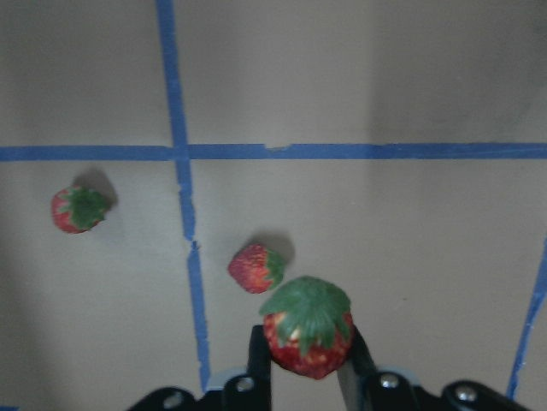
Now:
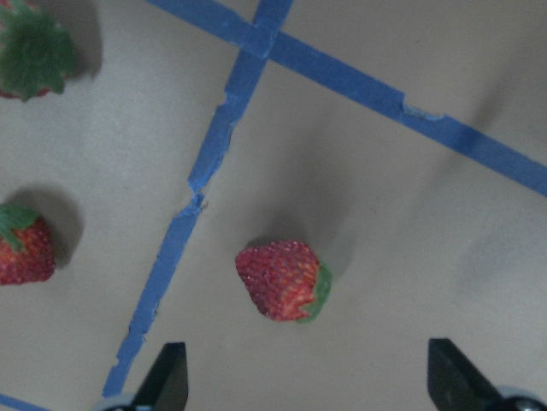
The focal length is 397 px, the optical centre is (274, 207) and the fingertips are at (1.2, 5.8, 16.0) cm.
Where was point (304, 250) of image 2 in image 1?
[256, 247]
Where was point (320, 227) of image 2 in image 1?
[265, 231]
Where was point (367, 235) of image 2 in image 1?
[292, 224]
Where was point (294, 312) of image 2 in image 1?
[262, 283]
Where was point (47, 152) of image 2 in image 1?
[111, 252]
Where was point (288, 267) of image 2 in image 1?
[247, 260]
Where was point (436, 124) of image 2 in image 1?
[289, 150]
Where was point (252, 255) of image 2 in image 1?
[232, 262]
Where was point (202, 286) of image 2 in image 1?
[221, 293]
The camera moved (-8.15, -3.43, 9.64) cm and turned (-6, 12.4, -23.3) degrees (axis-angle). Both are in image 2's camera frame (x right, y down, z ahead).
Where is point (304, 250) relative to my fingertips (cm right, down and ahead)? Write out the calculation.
Match in image 1: (256, 247)
Lens distortion: small
Without the rotation = (256, 247) rotated by (6, -12.4, 23.3) degrees = (164, 179)
Parallax in x = 164 - 304 = -140 px
Pixels from centre = 164 - 274 = -110 px
Depth = (focal length * move right - pixels from centre * move ahead) / parallax = (397 * (-8.15) - (-110) * 9.64) / (-140) = (-3235.55 - (-1060.4)) / (-140) = -2175.15 / (-140) = 15.5 cm
Right of the camera = (x - centre x) * depth / focal length = (304 - 274) * 15.5 / 397 = 1.2 cm
Down from the camera = (y - centre y) * depth / focal length = (250 - 207) * 15.5 / 397 = 1.7 cm
From the fingertips = (right, down, depth) - fingertips = (1.2, 1.7, 15.5) - (1.2, 5.8, 16.0) = (0.0, -4.1, -0.5) cm
Would closing now pinch that exact spot? no
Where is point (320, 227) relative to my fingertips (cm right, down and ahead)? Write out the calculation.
Match in image 1: (265, 231)
Lens distortion: small
Without the rotation = (265, 231) rotated by (6, -12.4, 23.3) degrees = (179, 167)
Parallax in x = 179 - 320 = -141 px
Pixels from centre = 179 - 274 = -95 px
Depth = (focal length * move right - pixels from centre * move ahead) / parallax = (397 * (-8.15) - (-95) * 9.64) / (-141) = (-3235.55 - (-915.8)) / (-141) = -2319.75 / (-141) = 16.5 cm
Right of the camera = (x - centre x) * depth / focal length = (320 - 274) * 16.5 / 397 = 1.9 cm
Down from the camera = (y - centre y) * depth / focal length = (227 - 207) * 16.5 / 397 = 0.8 cm
From the fingertips = (right, down, depth) - fingertips = (1.9, 0.8, 16.5) - (1.2, 5.8, 16.0) = (0.7, -5.0, 0.5) cm
Would closing now pinch that exact spot? no
